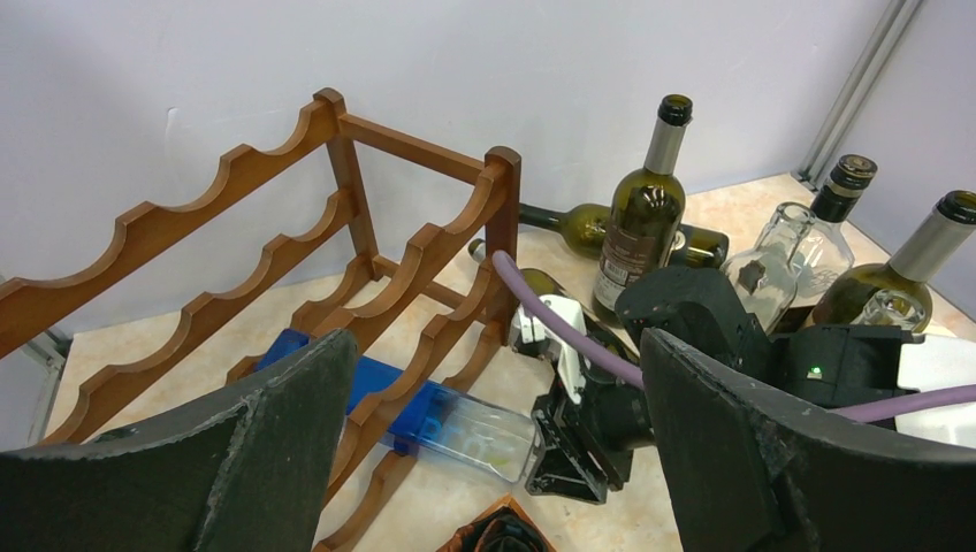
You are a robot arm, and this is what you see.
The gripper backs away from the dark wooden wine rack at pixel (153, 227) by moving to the right.
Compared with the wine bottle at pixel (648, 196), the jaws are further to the left in the image.
